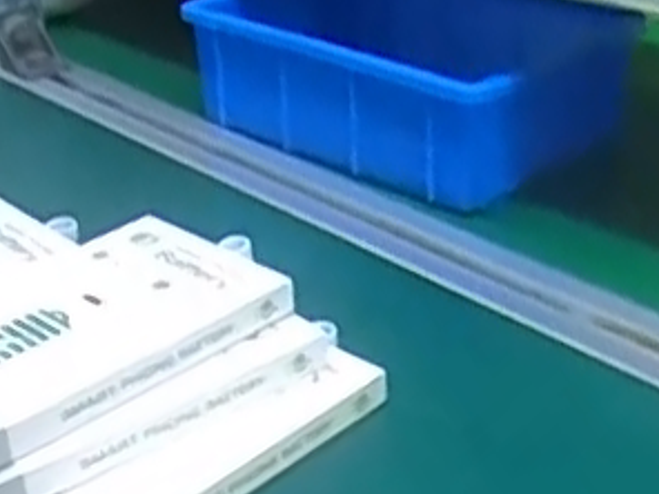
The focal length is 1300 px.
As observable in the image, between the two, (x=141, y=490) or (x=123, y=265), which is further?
(x=123, y=265)

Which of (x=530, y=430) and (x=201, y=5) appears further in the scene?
(x=201, y=5)

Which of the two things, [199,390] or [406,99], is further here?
[406,99]

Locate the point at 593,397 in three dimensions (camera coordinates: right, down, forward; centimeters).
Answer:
(9.0, 5.1, 44.4)

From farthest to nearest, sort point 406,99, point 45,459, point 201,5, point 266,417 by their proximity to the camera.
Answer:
point 201,5 → point 406,99 → point 266,417 → point 45,459

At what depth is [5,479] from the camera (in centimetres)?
37.9

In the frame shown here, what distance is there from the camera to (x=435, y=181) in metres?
0.598

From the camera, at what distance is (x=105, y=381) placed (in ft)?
1.311

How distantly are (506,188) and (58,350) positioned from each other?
259 millimetres

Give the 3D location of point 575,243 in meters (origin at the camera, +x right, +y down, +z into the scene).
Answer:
(0.116, -0.002, 0.615)

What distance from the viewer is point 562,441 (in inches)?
17.33

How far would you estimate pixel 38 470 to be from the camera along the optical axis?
384 mm

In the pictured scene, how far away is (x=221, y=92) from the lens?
705 mm

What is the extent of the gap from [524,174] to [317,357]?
199mm

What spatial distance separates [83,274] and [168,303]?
0.133 feet

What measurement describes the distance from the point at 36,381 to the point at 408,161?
25.7 centimetres

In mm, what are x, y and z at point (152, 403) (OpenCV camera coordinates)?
(-56, 50, 410)

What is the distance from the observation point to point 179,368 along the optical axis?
1.372 ft

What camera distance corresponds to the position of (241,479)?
1.329ft

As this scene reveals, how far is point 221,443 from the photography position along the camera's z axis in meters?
0.418

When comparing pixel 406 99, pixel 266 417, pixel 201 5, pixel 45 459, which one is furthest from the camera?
pixel 201 5

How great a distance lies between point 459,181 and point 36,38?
36.7cm

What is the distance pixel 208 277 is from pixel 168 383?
0.171 ft
